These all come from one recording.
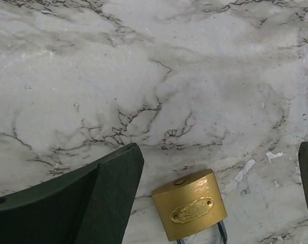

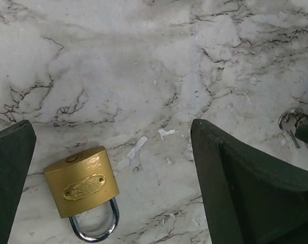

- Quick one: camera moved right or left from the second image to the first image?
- Left.
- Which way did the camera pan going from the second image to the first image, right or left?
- Left.
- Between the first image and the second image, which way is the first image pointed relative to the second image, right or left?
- Left.
